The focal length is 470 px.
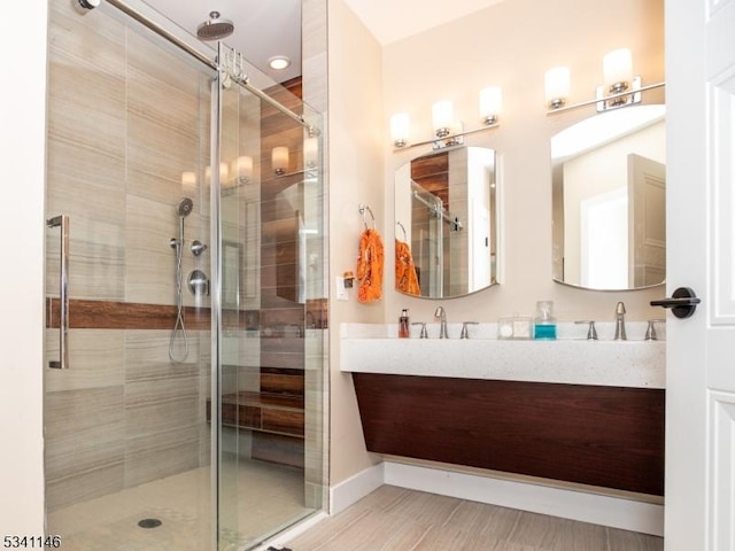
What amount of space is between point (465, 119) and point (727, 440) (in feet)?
6.58

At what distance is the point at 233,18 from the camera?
2.64 metres

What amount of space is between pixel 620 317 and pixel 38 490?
224 cm

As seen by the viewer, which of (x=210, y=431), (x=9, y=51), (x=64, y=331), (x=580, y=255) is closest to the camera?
(x=9, y=51)

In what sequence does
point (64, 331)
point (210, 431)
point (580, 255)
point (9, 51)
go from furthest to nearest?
point (580, 255) → point (210, 431) → point (64, 331) → point (9, 51)

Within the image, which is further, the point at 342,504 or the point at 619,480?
the point at 342,504

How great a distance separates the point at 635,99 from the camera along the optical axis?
223 centimetres

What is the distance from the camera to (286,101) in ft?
7.63

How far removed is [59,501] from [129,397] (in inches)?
17.2

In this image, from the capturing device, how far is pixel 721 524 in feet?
4.00

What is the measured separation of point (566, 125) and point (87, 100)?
219 cm

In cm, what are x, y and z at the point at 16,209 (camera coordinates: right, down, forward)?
(-86, -16, 116)

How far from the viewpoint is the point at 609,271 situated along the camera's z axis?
224cm

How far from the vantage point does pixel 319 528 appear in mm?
2156

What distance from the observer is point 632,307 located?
2.19 m

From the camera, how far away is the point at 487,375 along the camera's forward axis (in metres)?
2.07

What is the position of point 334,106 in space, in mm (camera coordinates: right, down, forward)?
(-171, -884, 2475)

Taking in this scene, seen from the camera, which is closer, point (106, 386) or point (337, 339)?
point (106, 386)

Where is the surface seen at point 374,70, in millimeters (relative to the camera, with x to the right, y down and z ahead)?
(45, -1248, 2887)

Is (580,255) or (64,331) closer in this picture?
(64,331)

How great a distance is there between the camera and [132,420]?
6.84 ft

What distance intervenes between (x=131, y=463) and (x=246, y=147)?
144 centimetres

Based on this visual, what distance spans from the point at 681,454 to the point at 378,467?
1687mm
